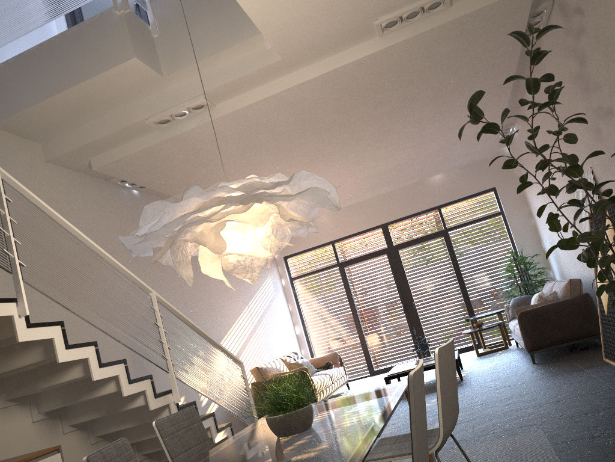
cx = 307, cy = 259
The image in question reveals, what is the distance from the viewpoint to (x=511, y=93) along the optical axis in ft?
24.0

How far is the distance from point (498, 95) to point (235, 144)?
3492 mm

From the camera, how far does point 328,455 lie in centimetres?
190

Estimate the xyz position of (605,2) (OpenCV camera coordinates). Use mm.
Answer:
(2230, -1927, 3985)

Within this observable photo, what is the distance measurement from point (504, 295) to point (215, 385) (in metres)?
6.87

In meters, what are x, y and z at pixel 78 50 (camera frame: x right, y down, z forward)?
(-1.98, -1.82, 4.60)

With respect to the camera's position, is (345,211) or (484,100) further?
(345,211)

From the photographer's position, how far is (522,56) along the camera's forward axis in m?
6.18

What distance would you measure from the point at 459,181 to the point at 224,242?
350 inches

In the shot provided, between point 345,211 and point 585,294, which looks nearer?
point 585,294

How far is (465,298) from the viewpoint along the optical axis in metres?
10.4

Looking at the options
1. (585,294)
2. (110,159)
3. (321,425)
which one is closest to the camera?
(321,425)

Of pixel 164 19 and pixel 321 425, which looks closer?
pixel 321 425

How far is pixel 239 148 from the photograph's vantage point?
617cm

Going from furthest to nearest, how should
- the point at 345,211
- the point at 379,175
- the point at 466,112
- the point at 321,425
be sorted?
the point at 345,211, the point at 379,175, the point at 466,112, the point at 321,425

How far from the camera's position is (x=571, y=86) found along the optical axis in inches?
212

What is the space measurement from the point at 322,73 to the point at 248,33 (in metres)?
0.76

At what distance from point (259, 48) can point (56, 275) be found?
2642mm

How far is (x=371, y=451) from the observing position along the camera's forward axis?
2.87 m

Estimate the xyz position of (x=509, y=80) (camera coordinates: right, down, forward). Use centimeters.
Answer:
(173, -154, 455)

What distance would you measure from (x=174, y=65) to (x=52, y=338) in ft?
8.72

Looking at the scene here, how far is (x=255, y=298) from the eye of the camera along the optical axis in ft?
31.7

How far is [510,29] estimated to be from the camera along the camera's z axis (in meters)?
5.13
